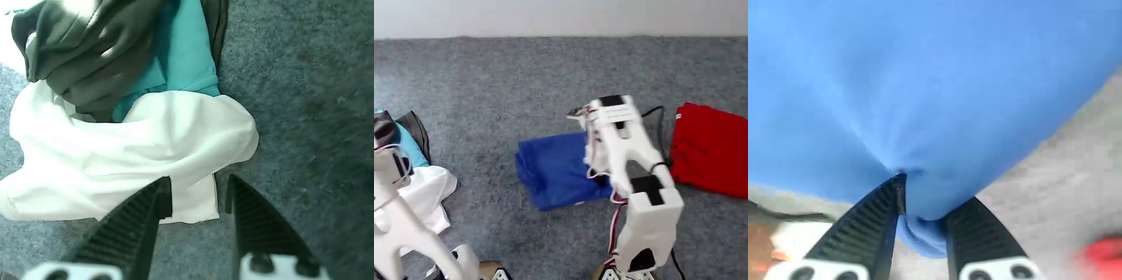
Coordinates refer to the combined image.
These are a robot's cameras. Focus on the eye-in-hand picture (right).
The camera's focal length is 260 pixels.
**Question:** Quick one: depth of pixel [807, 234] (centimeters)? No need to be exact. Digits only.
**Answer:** 23

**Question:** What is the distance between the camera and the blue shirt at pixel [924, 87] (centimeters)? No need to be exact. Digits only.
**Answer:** 12

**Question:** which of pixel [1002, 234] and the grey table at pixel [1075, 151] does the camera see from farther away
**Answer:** grey table at pixel [1075, 151]

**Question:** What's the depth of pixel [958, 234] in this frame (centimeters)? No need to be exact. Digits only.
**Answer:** 9

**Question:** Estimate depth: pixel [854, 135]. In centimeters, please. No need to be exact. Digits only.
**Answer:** 14

